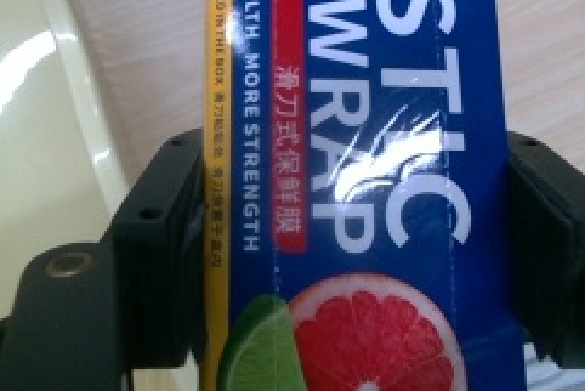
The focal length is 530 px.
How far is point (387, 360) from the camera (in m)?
0.08
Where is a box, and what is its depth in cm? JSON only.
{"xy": [365, 333], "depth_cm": 8.1}
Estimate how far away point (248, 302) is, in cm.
8.2
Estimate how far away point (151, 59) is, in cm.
33.7
